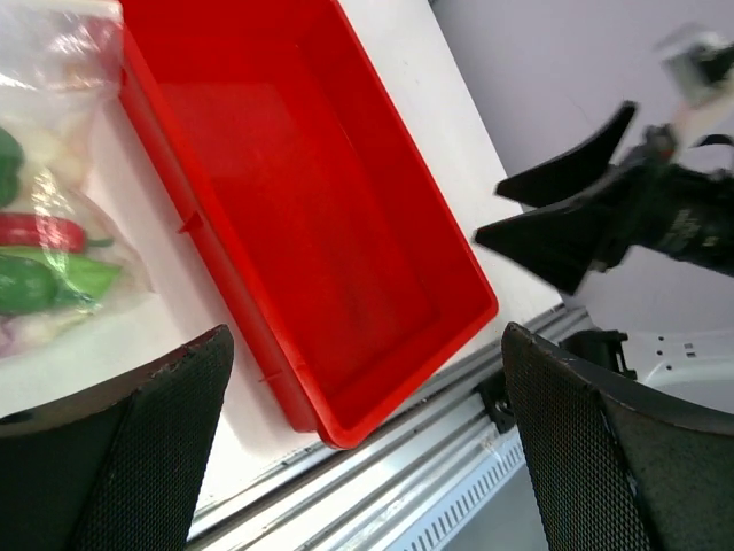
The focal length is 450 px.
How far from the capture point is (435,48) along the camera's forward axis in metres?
0.850

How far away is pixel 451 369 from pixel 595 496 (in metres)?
0.478

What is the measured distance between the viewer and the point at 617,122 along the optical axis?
1.101 feet

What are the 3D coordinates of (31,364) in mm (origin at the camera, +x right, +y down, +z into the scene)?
(-226, 57, 295)

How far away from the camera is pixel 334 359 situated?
1.460ft

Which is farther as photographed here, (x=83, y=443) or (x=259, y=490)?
(x=259, y=490)

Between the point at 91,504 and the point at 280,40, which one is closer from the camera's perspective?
the point at 91,504

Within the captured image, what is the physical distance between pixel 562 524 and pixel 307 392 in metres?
0.247

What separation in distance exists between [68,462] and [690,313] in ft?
2.934

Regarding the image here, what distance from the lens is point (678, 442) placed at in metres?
0.065

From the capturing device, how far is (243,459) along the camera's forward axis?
361 millimetres

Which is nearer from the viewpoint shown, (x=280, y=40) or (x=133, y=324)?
(x=133, y=324)

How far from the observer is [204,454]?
0.407ft

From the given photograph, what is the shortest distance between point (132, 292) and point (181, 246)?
0.058m

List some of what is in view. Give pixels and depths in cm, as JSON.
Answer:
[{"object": "green chili", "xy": [46, 281], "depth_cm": 29.9}, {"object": "bag", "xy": [53, 172], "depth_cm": 34.0}]

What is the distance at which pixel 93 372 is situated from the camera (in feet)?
1.032

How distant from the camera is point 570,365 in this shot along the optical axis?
0.107 metres

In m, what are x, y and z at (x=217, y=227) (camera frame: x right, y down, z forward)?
(-0.113, -0.038, 0.330)
